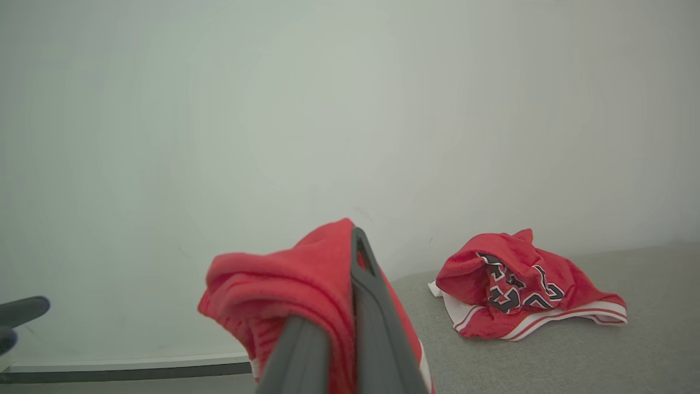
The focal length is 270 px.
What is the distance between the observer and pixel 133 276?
647 millimetres

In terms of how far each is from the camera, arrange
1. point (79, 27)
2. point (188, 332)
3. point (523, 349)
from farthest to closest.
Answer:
point (188, 332)
point (79, 27)
point (523, 349)

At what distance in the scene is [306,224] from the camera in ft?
2.02

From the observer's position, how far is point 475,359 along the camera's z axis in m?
0.31

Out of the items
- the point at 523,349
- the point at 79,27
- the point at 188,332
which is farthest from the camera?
the point at 188,332

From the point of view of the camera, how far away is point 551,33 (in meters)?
0.50

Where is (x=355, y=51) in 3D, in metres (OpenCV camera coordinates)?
(0.017, -0.325, 0.514)

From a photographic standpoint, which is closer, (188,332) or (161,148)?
(161,148)

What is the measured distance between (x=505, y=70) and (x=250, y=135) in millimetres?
542

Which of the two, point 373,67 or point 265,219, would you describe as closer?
point 373,67

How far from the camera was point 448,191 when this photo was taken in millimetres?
601

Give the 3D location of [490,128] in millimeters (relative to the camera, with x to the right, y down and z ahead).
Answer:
(305, -190, 560)

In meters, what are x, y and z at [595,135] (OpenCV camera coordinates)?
(0.555, -0.184, 0.564)

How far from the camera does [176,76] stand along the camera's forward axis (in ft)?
1.71

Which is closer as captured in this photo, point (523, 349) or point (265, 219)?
point (523, 349)

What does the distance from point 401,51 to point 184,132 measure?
473mm

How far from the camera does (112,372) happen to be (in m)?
0.72

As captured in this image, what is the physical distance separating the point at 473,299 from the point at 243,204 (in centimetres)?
49.5

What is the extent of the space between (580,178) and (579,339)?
462mm

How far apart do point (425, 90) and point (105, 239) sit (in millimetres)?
802

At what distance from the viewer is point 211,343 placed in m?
0.71

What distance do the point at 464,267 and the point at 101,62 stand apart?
759mm

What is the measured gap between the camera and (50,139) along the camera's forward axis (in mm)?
546
